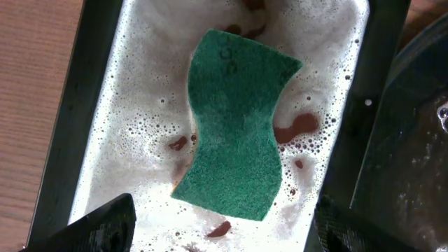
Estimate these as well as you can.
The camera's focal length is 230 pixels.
<question>How far is the green sponge at column 241, row 73 from where the picture was taken? [cm] No need to be exact.</question>
<answer>Roughly 14 centimetres</answer>
<question>Sideways and up-down adjustment to point the claw at the green sponge at column 241, row 73? [cm] No need to be exact.</question>
<answer>1 centimetre right and 4 centimetres up</answer>
